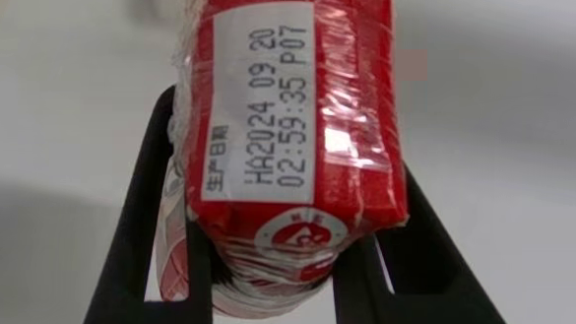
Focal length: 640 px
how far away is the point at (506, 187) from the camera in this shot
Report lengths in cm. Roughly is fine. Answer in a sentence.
The point at (506, 187) lies at roughly 27 cm from the camera.

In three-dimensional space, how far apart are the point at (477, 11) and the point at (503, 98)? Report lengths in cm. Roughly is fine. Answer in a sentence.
The straight-line distance between the point at (477, 11) and the point at (503, 98) is 5 cm.

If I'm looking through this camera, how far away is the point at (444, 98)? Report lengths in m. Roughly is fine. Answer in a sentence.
In this image, the depth of the point at (444, 98) is roughly 0.28 m.

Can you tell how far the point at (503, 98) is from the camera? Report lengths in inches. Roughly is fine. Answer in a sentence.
From the viewpoint of this photo, the point at (503, 98) is 11 in away.

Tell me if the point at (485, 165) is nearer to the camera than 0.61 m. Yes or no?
yes

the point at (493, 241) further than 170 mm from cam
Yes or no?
yes

